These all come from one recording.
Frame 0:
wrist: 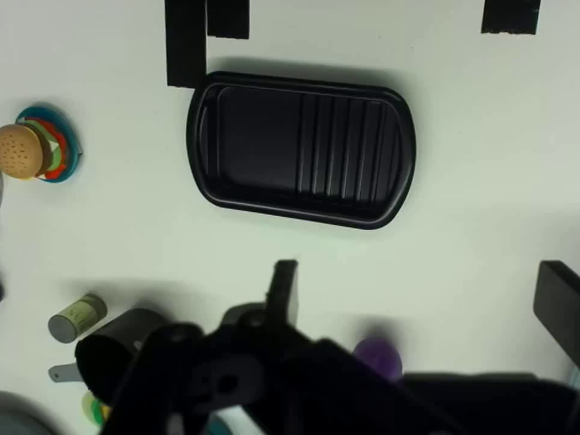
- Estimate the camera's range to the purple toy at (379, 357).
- ~49.9 cm
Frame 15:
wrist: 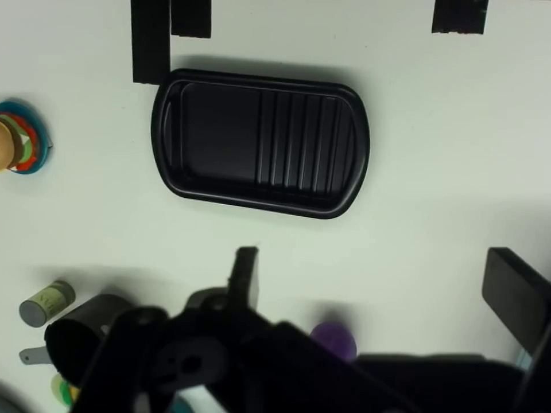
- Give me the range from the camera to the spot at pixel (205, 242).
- ~56.7 cm
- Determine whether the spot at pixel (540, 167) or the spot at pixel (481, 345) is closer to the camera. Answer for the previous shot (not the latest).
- The spot at pixel (540, 167)
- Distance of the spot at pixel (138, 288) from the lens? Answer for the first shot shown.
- ~64.1 cm
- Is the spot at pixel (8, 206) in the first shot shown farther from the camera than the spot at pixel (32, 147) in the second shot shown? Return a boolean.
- True
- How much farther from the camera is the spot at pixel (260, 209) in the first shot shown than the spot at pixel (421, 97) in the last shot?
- 7.8 cm
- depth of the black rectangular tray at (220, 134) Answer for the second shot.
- ~50.9 cm
